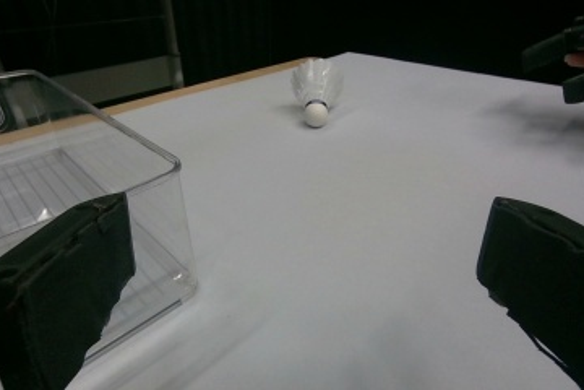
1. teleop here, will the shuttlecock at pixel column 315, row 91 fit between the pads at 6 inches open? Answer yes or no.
yes
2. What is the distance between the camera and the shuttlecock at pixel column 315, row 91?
~39.5 centimetres
